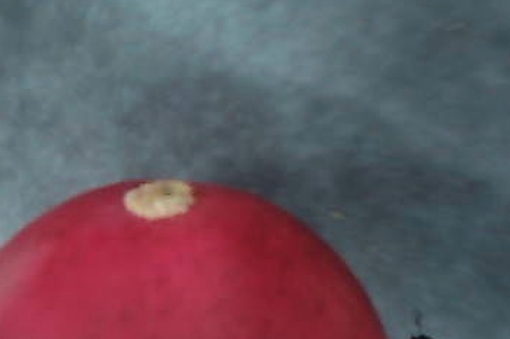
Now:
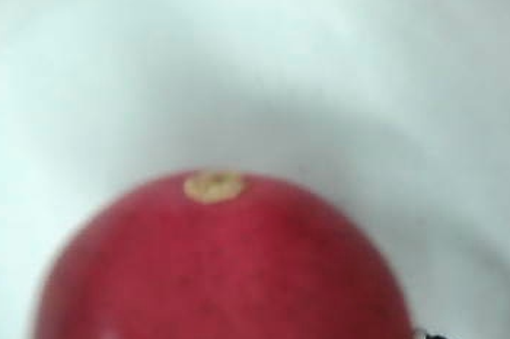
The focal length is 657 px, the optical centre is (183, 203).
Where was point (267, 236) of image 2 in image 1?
moved
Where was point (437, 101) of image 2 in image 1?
out of view
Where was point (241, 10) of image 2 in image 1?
out of view
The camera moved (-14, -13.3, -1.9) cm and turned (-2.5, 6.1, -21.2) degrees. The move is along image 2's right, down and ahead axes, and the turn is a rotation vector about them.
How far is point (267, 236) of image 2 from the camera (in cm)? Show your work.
Match in image 1: it moved, so can't triangulate
Depth ≈ 11.2 cm
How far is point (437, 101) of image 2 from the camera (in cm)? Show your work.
Match in image 1: out of view, so can't triangulate
Depth ≈ 15.6 cm
